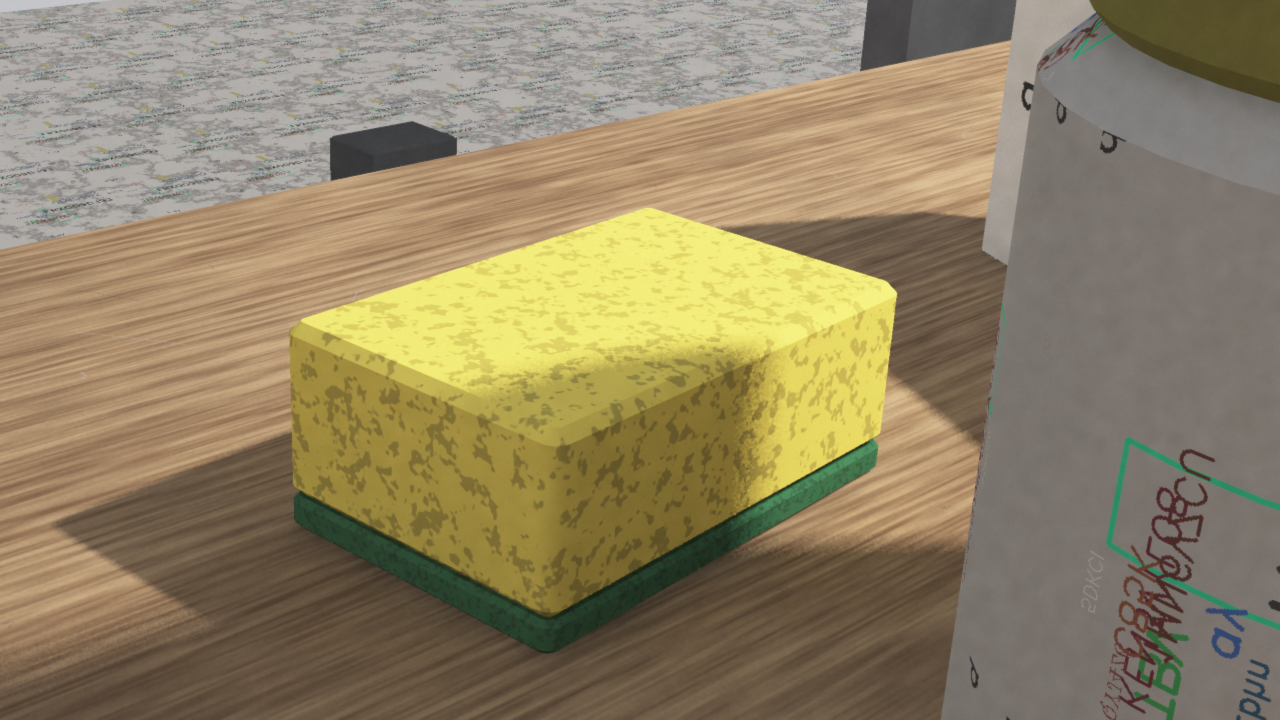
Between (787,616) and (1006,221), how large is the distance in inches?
7.60

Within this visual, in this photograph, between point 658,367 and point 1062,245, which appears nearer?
point 1062,245

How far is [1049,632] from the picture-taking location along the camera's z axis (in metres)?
0.154

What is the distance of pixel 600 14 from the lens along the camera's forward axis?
202.60 inches

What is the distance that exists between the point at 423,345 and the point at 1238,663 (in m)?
0.168

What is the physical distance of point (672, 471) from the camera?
0.915 ft

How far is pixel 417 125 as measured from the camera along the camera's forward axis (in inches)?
98.19

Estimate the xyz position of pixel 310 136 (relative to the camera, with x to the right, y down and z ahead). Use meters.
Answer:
(-0.725, -0.492, 3.804)

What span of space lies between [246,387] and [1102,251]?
244 mm

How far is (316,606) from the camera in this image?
27.9 cm

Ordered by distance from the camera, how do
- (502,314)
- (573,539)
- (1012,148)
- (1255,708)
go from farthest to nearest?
(1012,148)
(502,314)
(573,539)
(1255,708)

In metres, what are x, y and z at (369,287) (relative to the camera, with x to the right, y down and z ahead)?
(-0.064, -0.017, 0.410)

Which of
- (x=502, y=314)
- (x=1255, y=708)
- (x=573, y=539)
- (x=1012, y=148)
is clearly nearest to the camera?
(x=1255, y=708)

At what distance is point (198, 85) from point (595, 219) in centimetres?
387.9

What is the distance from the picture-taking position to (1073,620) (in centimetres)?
15.1

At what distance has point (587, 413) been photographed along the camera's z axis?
0.261 metres

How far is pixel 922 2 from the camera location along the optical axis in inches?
65.66

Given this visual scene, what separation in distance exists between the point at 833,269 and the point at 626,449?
7.7cm

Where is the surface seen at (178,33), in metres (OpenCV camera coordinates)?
(-1.236, -0.875, 4.629)

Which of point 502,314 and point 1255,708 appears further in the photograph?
point 502,314

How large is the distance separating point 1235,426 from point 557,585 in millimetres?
146

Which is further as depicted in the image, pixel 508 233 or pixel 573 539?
pixel 508 233

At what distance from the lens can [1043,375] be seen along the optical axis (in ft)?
0.500
